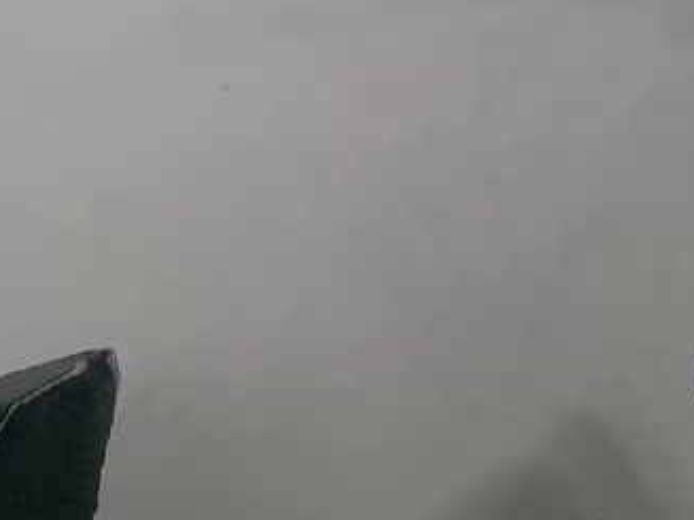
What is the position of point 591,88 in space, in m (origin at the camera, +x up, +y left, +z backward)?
(0.035, -0.049, -0.172)

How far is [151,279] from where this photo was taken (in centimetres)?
14.6

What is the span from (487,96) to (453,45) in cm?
2.0

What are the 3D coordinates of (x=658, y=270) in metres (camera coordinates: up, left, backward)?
(-0.002, -0.051, -0.137)

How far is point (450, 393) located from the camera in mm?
125

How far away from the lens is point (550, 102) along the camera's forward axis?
17.0cm

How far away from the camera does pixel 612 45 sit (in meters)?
0.182

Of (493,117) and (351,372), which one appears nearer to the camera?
(351,372)

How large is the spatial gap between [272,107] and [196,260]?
0.143 ft

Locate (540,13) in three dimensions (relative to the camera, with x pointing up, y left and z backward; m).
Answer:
(0.055, -0.043, -0.193)

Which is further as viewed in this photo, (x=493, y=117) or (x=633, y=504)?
(x=493, y=117)

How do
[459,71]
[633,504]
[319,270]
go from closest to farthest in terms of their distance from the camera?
[633,504], [319,270], [459,71]

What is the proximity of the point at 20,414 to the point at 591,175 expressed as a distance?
0.113 metres

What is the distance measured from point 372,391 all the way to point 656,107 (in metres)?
0.085

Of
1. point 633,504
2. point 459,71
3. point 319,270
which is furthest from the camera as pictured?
point 459,71

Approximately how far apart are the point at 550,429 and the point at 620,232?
0.138 feet

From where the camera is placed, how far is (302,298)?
0.461 ft

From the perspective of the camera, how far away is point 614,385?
0.123 m

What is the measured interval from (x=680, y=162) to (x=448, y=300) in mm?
53

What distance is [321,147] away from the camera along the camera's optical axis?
16.7 cm

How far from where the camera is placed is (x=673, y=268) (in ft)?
0.451

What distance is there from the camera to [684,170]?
0.503 ft

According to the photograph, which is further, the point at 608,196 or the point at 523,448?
the point at 608,196
